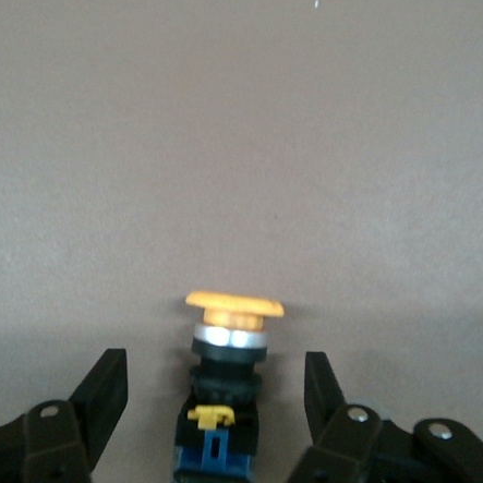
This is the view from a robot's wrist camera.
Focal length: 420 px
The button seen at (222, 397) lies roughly 0.5 inches from the fingertips.
